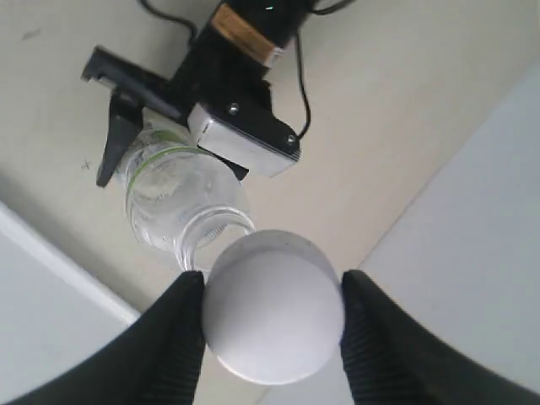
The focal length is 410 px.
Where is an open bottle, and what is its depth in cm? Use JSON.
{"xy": [182, 197], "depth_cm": 22.3}
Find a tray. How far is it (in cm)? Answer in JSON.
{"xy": [472, 253], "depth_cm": 51.1}
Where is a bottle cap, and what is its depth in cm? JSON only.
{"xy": [272, 306], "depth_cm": 9.8}
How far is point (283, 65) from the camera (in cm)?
43.9
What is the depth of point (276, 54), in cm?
29.5
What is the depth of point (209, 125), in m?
0.24
